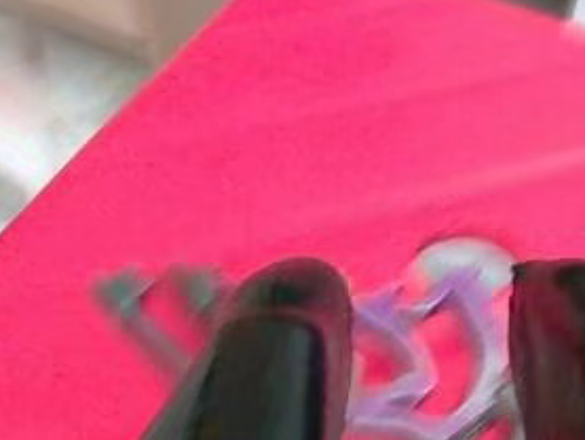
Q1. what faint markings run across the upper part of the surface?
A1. soft, lighter streaks

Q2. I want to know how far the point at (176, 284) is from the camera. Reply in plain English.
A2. I'd say 23.0 centimeters.

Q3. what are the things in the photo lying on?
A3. they're on a bright pink surface with a straight edge.

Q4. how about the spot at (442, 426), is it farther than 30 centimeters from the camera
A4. No.

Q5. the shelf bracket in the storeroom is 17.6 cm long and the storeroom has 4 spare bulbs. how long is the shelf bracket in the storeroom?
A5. 17.6 cm

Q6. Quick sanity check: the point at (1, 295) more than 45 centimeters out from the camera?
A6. No.

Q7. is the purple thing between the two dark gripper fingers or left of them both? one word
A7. between

